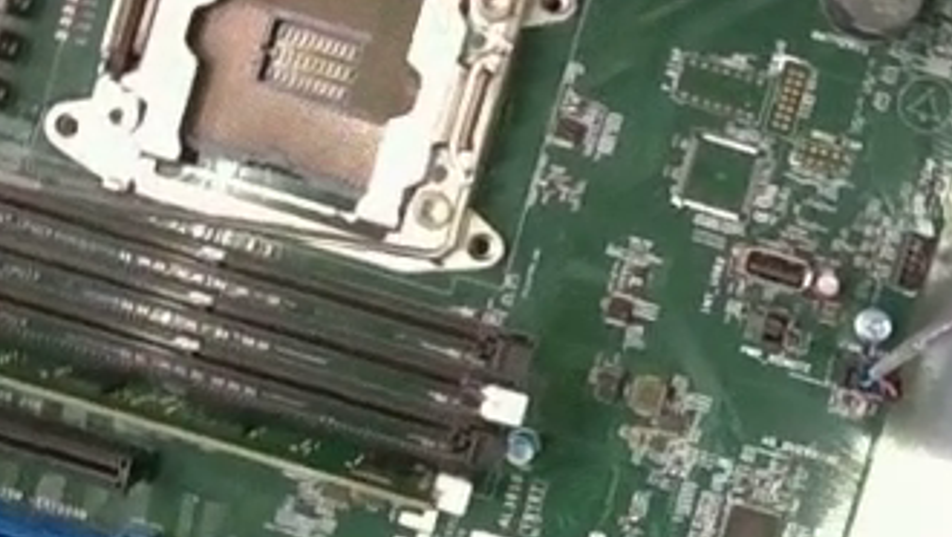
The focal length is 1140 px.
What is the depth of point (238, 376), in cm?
24.7
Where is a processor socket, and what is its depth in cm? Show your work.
Location: (313, 38)
Edges: (114, 8), (494, 116)
Apparent span = sqrt((494 - 114)**2 + (116 - 8)**2) = 395 px
Real span ~ 8.6 cm
Distance = focal length * real span / apparent span = 1140 * 8.6 / 395 = 24.8 cm
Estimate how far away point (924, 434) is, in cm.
26.2
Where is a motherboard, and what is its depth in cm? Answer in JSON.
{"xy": [255, 220], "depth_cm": 24.6}
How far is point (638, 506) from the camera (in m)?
0.25
